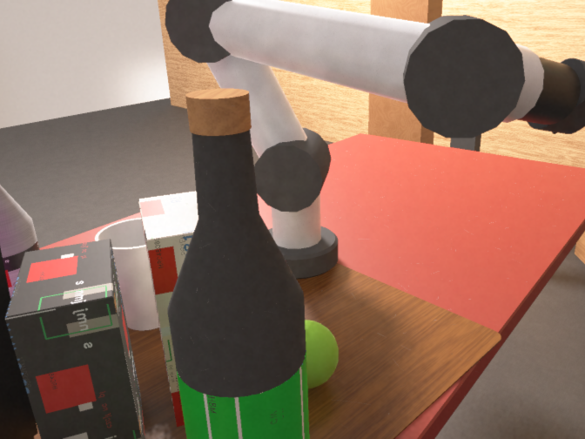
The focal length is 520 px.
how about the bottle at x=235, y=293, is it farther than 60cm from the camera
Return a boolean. false
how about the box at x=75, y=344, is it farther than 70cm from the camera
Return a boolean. false
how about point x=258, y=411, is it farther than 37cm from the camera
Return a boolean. false
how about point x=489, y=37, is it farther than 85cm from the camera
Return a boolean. false
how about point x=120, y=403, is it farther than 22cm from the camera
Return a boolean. true
